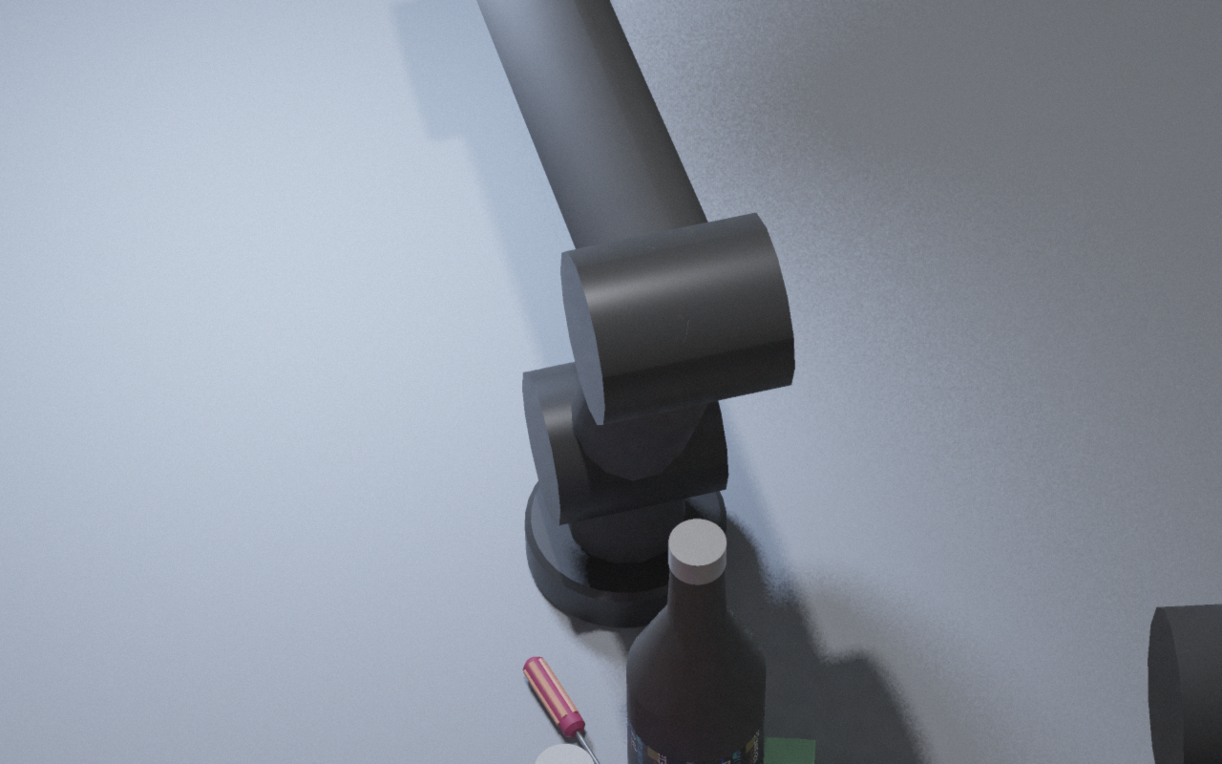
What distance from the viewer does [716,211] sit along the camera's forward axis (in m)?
2.490

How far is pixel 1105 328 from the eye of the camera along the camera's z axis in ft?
7.951

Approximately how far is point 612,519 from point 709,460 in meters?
0.078

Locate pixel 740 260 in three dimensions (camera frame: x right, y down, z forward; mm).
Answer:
(67, -63, 1931)

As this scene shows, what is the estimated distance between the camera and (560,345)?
2.420 metres

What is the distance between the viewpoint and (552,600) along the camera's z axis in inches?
90.04

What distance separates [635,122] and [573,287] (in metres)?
0.129

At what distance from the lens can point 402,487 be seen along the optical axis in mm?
2350

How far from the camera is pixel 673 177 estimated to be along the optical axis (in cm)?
200.7

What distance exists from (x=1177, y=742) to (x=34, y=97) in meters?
1.057

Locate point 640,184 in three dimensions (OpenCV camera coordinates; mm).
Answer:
(15, -105, 1994)

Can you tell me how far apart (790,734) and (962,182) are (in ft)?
1.494

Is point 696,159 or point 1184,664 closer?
point 1184,664

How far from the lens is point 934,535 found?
7.617 ft

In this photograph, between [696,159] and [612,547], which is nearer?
[612,547]

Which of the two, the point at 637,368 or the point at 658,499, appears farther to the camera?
the point at 658,499

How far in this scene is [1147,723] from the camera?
223.3 cm
